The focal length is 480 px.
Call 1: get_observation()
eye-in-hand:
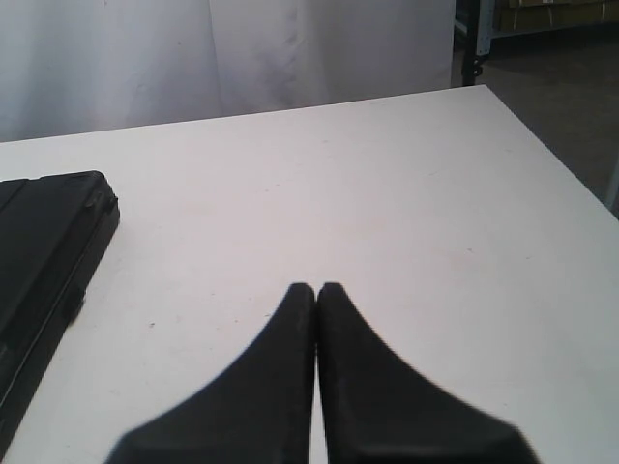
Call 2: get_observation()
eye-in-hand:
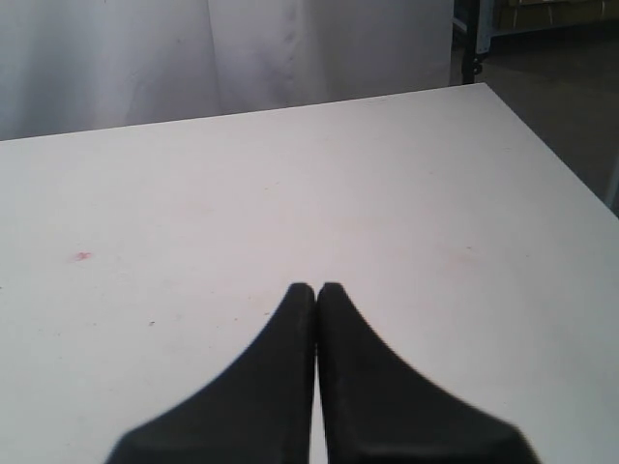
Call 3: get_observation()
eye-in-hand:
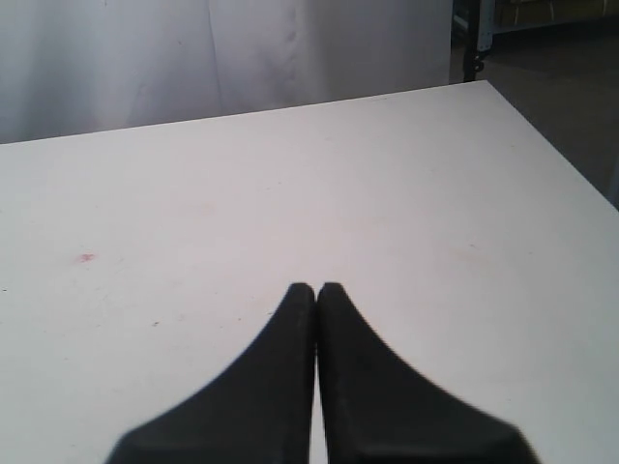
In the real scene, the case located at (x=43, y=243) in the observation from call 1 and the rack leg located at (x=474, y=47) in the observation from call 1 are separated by 0.80 meters, point to point.
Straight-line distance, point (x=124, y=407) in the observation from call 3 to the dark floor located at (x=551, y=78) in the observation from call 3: 2.52 meters.
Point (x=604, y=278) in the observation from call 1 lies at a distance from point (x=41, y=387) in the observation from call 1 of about 0.40 meters.
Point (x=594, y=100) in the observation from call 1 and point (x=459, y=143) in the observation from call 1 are 2.00 meters apart.
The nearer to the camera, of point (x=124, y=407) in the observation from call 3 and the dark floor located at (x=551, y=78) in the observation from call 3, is point (x=124, y=407) in the observation from call 3.
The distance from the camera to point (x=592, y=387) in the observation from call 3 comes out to 0.28 meters.
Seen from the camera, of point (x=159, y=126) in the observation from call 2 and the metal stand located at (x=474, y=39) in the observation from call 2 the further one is the metal stand located at (x=474, y=39) in the observation from call 2.
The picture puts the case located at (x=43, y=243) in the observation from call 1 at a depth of 0.37 meters.
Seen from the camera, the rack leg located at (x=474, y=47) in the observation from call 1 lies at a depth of 0.89 meters.
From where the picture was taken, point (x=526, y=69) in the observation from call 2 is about 2.49 meters away.
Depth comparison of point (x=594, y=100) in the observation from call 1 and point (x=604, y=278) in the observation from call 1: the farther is point (x=594, y=100) in the observation from call 1.
